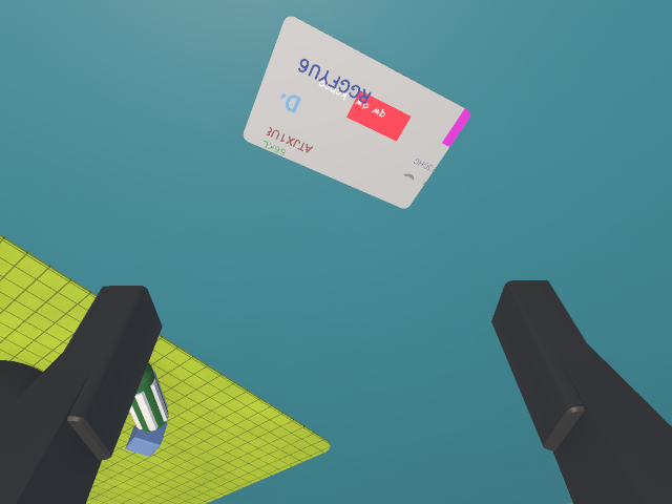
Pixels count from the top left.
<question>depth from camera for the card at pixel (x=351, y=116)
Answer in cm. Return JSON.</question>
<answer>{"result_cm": 18}</answer>
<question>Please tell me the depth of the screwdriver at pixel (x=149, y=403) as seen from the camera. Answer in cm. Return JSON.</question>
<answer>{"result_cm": 27}</answer>
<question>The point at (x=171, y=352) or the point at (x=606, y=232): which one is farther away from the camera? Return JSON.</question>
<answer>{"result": "point at (x=171, y=352)"}</answer>
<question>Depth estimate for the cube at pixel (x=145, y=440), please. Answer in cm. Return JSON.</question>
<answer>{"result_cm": 30}</answer>
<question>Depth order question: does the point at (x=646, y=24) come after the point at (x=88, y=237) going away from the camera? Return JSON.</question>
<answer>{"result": false}</answer>
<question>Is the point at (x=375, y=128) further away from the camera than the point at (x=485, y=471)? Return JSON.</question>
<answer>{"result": false}</answer>
